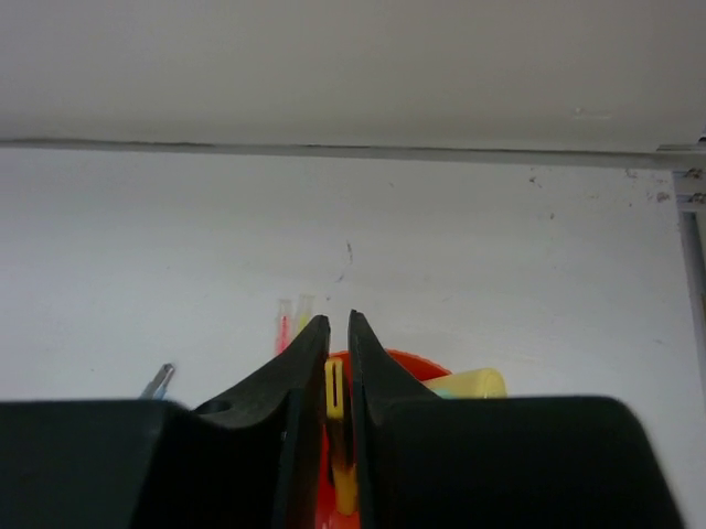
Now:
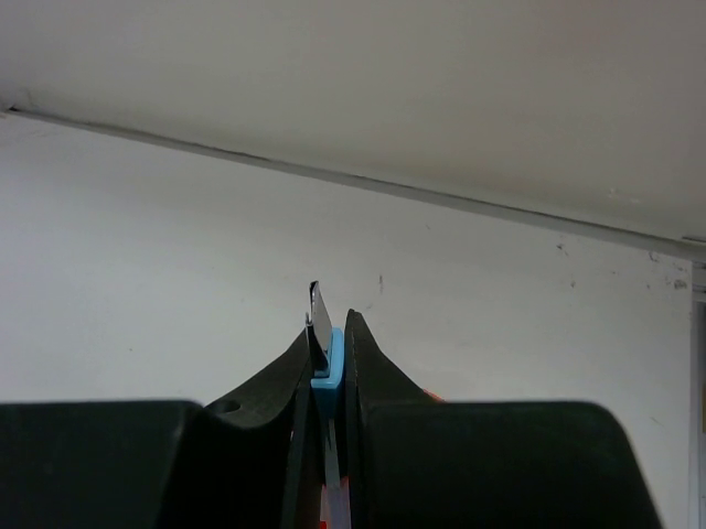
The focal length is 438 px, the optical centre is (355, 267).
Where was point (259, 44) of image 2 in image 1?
[175, 16]
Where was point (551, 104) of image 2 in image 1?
[497, 24]
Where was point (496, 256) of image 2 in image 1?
[467, 201]
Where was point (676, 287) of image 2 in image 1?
[659, 200]
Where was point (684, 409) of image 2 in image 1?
[687, 325]
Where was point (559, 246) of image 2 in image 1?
[532, 179]
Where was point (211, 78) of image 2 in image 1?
[134, 65]
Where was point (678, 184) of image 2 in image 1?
[646, 90]
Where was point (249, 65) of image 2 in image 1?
[170, 42]
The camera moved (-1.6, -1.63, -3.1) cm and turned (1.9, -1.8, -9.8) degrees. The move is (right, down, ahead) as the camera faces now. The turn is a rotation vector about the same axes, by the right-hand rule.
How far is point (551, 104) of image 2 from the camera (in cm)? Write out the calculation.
In image 1: (497, 24)
Lens distortion: small
With the camera's turn undone = (497, 24) rotated by (-1.9, 1.8, 9.8) degrees = (548, 68)
Disparity in y = 68 - 104 = -36 px
Pixels from centre = 68 - 267 = -199 px
Depth = (focal length * move down - pixels from centre * move ahead) / disparity = (438 * (-1.63) - (-199) * (-3.1)) / (-36) = (-713.94 - 616.9) / (-36) = -1330.84 / (-36) = 37.0 cm
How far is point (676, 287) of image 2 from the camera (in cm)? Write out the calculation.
In image 1: (659, 200)
Lens distortion: small
With the camera's turn undone = (659, 200) rotated by (-1.9, 1.8, 9.8) degrees = (685, 268)
Disparity in y = 268 - 287 = -19 px
Pixels from centre = 268 - 267 = 1 px
Depth = (focal length * move down - pixels from centre * move ahead) / disparity = (438 * (-1.63) - 1 * (-3.1)) / (-19) = (-713.94 - (-3.1)) / (-19) = -710.84 / (-19) = 37.4 cm
